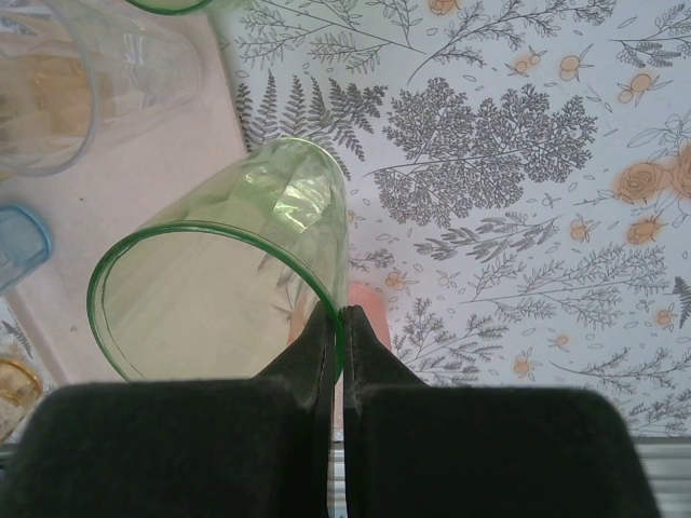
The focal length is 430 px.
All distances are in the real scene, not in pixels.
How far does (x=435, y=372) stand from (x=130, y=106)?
1.040ft

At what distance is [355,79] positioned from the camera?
11.53 inches

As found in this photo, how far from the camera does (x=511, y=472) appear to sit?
3.1 cm

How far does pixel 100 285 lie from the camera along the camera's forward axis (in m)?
0.135

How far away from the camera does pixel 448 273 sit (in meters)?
0.346

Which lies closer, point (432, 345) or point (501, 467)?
point (501, 467)

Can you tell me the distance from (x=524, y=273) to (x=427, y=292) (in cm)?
7.9

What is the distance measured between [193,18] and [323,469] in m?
0.309

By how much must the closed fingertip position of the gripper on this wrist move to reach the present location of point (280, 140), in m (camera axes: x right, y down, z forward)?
(-0.047, -0.102, 0.154)

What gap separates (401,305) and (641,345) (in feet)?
0.672

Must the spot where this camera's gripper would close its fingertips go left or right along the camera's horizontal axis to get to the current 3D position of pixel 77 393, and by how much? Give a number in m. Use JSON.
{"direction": "left", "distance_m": 0.021}

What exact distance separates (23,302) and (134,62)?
316 millimetres

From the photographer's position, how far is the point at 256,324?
0.599ft

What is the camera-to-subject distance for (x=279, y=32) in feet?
0.938

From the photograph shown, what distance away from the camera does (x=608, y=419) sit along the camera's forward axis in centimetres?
3.4

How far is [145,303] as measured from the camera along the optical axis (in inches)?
6.24

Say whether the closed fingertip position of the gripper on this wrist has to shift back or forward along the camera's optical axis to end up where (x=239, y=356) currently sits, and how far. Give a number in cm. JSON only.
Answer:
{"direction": "forward", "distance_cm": 2.1}

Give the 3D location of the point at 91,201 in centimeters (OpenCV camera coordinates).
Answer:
(-21.4, -4.7, 35.1)

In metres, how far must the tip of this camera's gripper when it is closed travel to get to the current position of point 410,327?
0.234

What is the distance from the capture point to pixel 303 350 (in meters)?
0.098

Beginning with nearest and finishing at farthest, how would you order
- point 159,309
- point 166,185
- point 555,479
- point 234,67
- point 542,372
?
point 555,479 < point 159,309 < point 234,67 < point 166,185 < point 542,372

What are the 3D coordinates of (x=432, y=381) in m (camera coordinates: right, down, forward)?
(0.079, 0.115, 0.394)

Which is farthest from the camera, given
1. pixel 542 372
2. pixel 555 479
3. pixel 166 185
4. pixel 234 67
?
pixel 542 372

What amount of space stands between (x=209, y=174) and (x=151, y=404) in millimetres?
319

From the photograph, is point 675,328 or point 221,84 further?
point 675,328

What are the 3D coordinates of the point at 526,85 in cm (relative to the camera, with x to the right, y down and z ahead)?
(12.0, -11.5, 28.2)

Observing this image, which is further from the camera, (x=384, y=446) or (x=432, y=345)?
(x=432, y=345)
